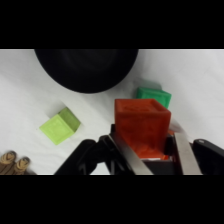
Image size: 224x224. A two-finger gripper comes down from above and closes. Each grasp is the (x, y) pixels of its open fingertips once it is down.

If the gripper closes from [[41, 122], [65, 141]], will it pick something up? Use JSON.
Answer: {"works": true}

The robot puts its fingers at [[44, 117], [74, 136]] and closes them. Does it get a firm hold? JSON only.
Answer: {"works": true}

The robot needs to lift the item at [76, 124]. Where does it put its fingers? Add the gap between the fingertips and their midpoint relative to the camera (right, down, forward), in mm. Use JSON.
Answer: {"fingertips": [[49, 110], [73, 139]], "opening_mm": 89, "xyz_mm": [-119, 28, 286]}

